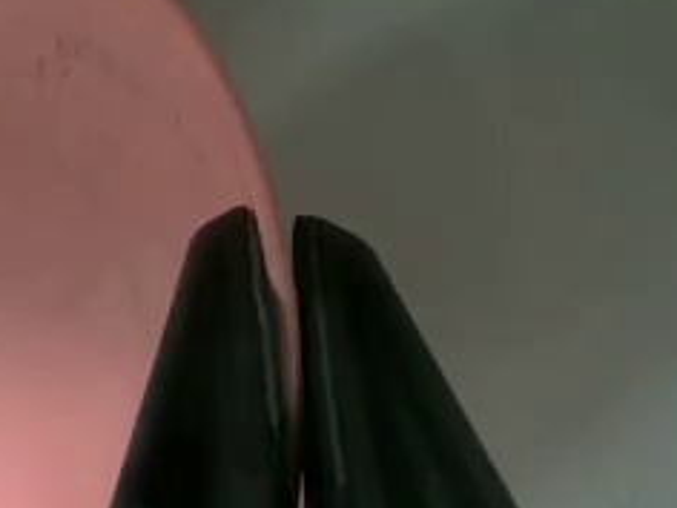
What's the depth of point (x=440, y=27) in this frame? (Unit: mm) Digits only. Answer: 429
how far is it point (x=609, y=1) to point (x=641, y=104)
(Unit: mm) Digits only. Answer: 78
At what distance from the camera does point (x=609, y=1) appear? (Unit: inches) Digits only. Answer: 16.8
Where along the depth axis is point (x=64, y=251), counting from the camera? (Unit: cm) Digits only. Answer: 15.5
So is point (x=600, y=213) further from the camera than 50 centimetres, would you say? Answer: No
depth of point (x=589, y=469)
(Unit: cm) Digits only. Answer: 24.9
